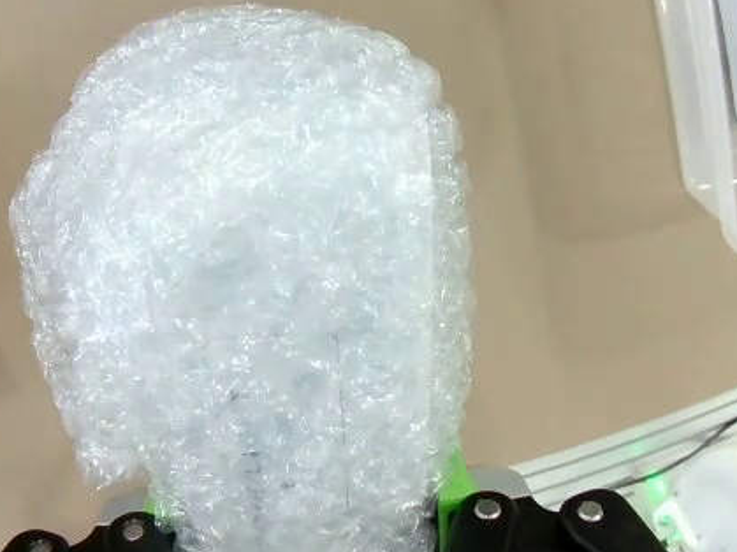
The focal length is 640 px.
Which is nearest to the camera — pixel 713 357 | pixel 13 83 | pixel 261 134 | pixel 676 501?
pixel 261 134

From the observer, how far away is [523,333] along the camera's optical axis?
511mm

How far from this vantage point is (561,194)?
47.1 centimetres

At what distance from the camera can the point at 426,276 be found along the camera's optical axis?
0.099m

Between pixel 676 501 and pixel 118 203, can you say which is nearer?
pixel 118 203

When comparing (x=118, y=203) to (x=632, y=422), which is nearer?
(x=118, y=203)

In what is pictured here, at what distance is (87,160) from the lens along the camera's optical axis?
8.9 cm

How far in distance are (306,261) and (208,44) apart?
38 millimetres

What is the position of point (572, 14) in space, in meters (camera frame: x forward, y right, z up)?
(0.422, 0.151, 0.186)

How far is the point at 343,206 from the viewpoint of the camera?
90 mm

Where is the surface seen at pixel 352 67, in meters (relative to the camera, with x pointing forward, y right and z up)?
(0.093, -0.002, 0.031)

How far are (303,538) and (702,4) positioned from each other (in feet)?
1.241

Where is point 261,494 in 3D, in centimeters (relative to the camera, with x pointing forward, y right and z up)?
(10.4, -1.8, -3.7)

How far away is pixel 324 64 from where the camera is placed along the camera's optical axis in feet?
0.305

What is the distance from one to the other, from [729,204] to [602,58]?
5.59 inches

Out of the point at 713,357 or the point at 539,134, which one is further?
the point at 713,357

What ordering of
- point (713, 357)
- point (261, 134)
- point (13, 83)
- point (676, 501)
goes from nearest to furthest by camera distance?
1. point (261, 134)
2. point (13, 83)
3. point (713, 357)
4. point (676, 501)

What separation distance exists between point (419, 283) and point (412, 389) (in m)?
0.019

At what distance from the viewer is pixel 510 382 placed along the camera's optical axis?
1.730ft

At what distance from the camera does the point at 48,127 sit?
0.418m

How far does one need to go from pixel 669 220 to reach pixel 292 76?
1.553 feet

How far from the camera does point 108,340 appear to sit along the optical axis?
93 millimetres
